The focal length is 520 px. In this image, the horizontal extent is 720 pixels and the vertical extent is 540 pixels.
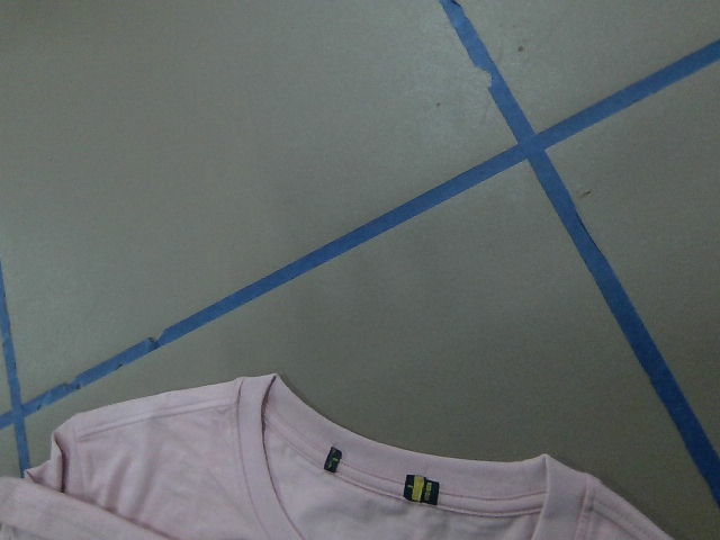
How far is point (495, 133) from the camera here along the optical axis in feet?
0.971

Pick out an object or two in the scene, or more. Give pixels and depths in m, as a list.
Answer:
- collar (338, 449): 0.286 m

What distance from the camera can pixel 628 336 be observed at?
25.0 centimetres

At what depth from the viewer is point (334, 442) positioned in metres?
0.288

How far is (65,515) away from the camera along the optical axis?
1.107 ft

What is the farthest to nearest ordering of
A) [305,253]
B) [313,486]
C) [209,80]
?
1. [209,80]
2. [305,253]
3. [313,486]

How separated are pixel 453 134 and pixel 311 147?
3.65 inches

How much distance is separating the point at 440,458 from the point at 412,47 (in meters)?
0.244

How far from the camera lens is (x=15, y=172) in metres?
0.436

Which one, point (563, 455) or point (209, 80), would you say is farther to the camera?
point (209, 80)

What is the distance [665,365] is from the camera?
0.242 m

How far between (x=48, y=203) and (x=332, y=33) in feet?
0.854

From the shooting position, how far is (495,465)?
25.8cm

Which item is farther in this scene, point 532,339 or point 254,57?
point 254,57

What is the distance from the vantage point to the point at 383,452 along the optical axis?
27.7 centimetres

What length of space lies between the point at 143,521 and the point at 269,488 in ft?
0.294

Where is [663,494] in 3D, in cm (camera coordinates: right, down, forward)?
(13.5, 10.1, 23.1)

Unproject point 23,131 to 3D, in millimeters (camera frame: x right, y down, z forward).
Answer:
(-290, -118, 444)
